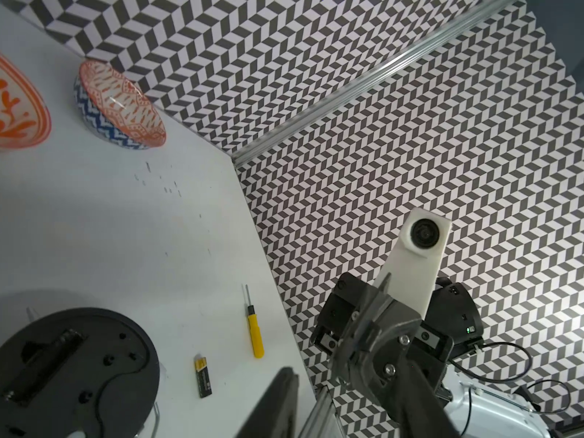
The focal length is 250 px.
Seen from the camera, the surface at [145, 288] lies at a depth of 37.0 cm.
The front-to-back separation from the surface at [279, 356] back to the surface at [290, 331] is 11.2 cm.
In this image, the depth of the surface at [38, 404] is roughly 19.7 cm.
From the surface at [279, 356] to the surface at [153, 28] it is 67.2 cm.
